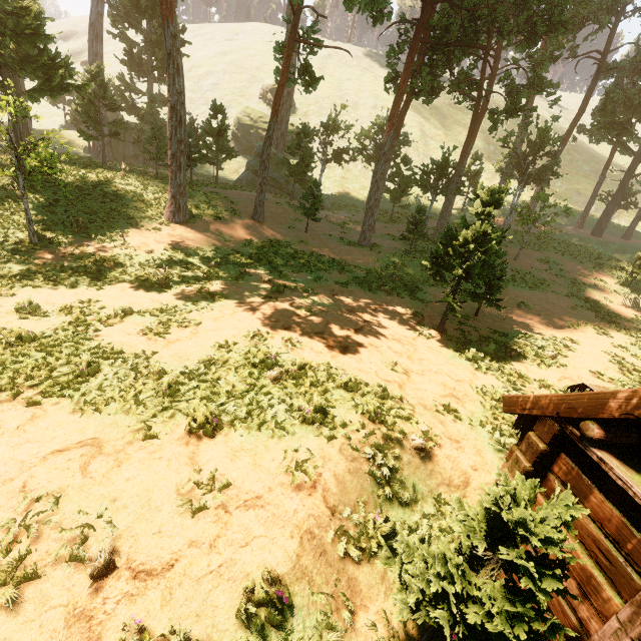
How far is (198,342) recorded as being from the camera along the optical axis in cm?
933

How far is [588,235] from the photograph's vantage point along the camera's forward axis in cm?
3306

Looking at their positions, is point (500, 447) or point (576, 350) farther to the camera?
point (576, 350)

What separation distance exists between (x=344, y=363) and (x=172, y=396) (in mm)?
4634

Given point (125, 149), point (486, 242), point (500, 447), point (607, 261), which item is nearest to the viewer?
point (500, 447)

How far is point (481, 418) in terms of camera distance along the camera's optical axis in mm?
9023

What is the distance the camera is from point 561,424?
4172 millimetres

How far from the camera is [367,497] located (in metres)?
6.19

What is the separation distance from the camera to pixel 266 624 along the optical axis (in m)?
4.21

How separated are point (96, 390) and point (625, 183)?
146ft

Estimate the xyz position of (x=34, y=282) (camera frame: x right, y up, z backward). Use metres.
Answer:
(-10.25, 1.35, -11.49)

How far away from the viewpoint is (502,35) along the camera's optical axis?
62.8ft

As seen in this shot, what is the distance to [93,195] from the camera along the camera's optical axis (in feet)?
57.5

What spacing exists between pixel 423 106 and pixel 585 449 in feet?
239

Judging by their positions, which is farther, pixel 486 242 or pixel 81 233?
pixel 81 233

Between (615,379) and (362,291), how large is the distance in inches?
438

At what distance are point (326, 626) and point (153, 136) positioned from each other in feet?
87.1

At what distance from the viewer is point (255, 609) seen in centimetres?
416

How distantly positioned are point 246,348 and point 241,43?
3341 inches

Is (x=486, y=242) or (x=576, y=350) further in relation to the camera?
(x=576, y=350)

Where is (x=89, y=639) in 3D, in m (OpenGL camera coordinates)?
(-2.72, -3.76, -3.78)

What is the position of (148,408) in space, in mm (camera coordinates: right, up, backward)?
(-3551, -1812, -6625)

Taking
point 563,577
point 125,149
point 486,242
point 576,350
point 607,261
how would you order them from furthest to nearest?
point 125,149, point 607,261, point 576,350, point 486,242, point 563,577
